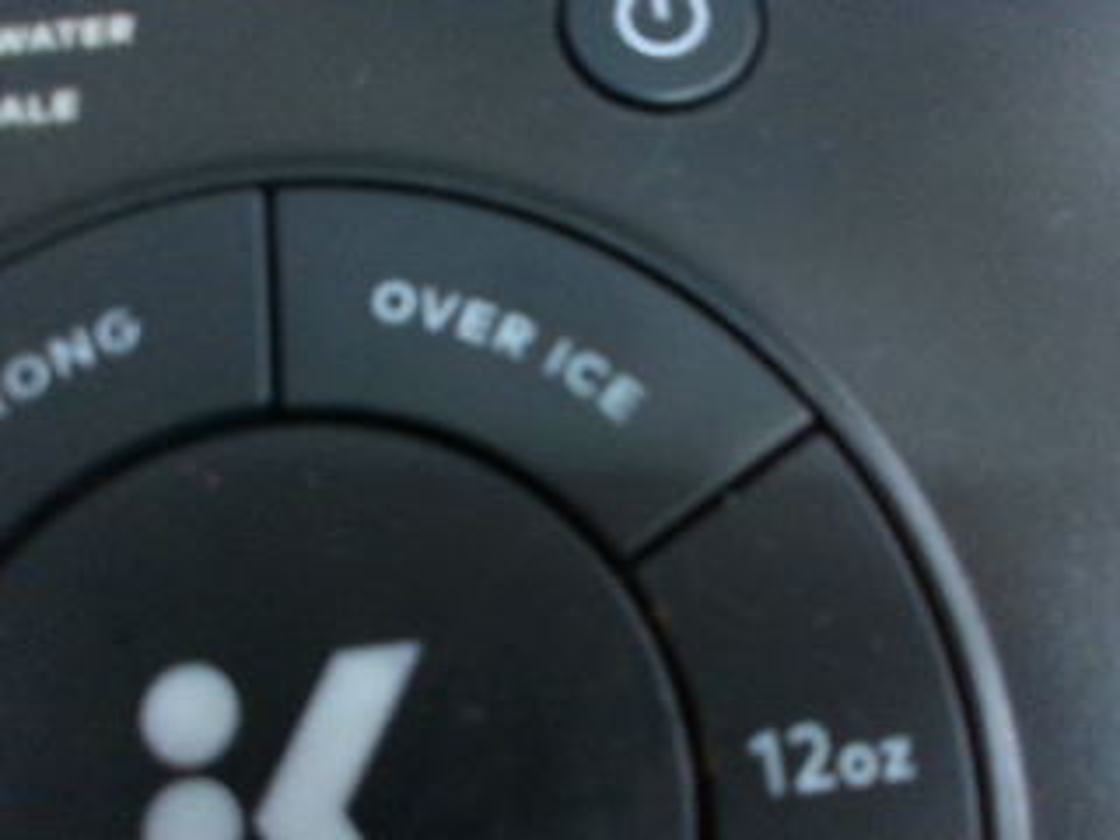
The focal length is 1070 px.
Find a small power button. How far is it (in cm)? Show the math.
Location: (663, 54)
Opposite edges: (572, 52), (754, 52)
Span in the image = 754 − 572 = 182 px
True span ≈ 1.1 cm
Depth = focal length × true span ÷ span in the image = 1070 × 1.1 ÷ 182 = 6.5 cm
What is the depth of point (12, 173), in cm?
6.1
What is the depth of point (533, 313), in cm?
5.8
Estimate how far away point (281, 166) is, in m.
0.06
